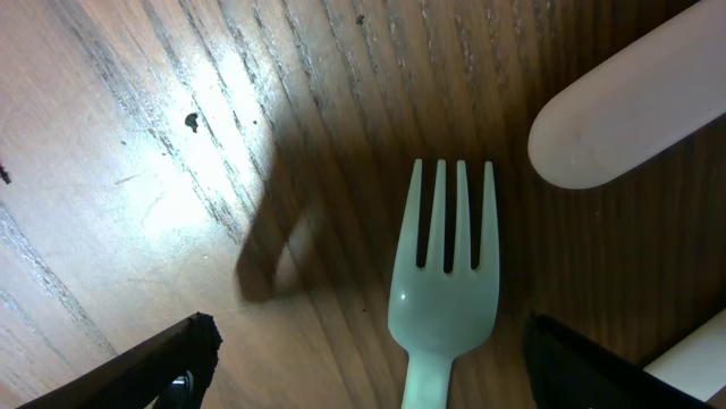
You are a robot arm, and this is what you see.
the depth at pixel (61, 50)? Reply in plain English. The z-distance from the camera to pixel (61, 50) is 7.5cm.
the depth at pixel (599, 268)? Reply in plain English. The z-distance from the camera to pixel (599, 268) is 9.1cm.
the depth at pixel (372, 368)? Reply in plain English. The z-distance from the camera to pixel (372, 368) is 11.4cm.
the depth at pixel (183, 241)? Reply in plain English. The z-distance from the camera to pixel (183, 241) is 9.6cm.
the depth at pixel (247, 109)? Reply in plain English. The z-distance from the camera to pixel (247, 109) is 7.9cm.
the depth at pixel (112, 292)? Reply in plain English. The z-distance from the camera to pixel (112, 292) is 10.7cm.
